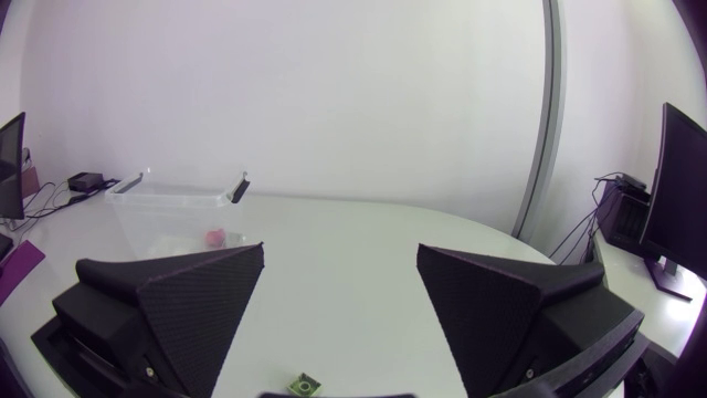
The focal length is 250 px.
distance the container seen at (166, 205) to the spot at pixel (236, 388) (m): 0.294
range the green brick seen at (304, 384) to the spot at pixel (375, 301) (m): 0.204
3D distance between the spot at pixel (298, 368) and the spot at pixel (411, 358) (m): 0.158
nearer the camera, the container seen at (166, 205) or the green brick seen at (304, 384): green brick
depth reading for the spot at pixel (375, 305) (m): 0.395
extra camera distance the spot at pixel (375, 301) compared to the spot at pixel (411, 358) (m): 0.116
